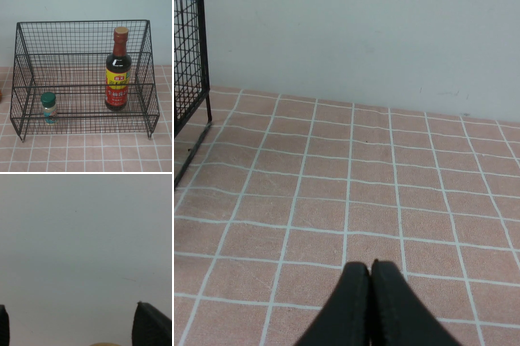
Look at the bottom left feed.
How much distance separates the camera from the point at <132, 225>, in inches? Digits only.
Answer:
9.4
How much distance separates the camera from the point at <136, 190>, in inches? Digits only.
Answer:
8.7
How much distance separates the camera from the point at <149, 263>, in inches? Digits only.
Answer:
10.3
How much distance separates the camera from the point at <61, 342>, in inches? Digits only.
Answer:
14.4
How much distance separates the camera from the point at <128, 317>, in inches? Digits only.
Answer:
12.3
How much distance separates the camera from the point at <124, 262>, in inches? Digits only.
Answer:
10.5
